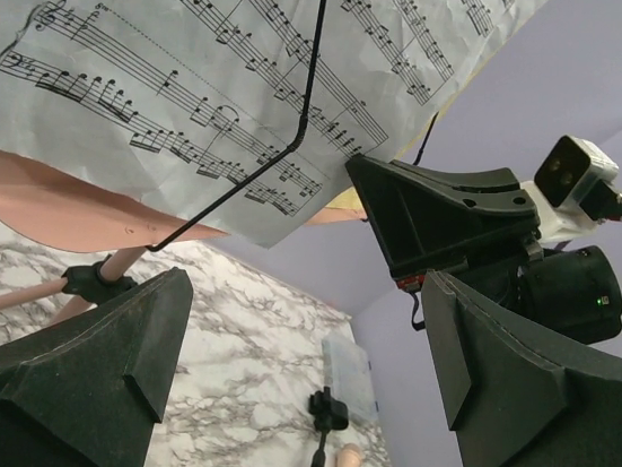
For the white page @ column 139, row 70 to reach the pink leg @ column 124, row 259, which depth direction relative to the camera is needed: farther or closer?
[1] closer
[2] farther
Answer: 2
Which lateral side of the fingertips, as seen in the photo, is the pink leg @ column 124, row 259 on?
[1] right
[2] left
Answer: 2
In the picture, does the path from the white page @ column 139, row 70 to the pink leg @ column 124, row 259 go down or up?
[1] down
[2] up
Answer: 1
In this view, are the fingertips located to the left of the white page @ column 139, row 70?
[1] No
[2] Yes
Answer: 1
